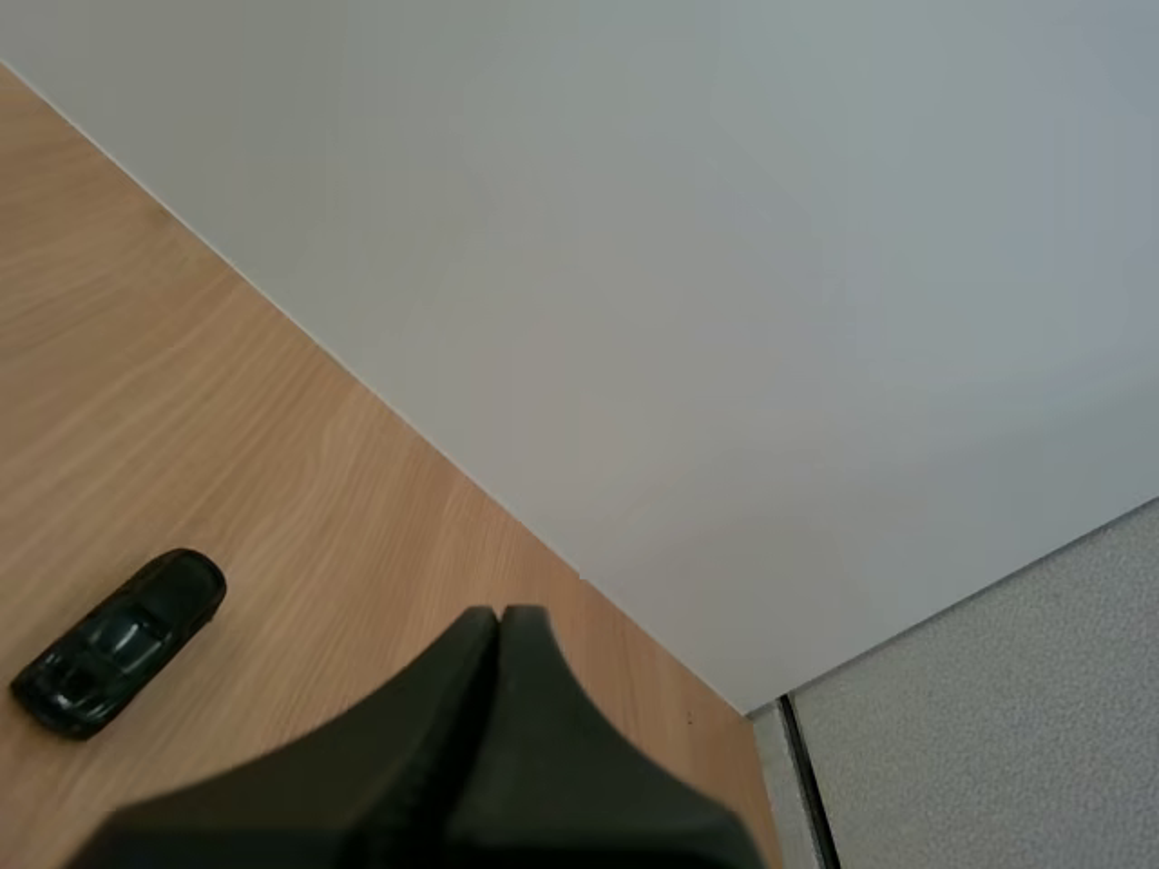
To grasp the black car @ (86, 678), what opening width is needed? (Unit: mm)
26mm
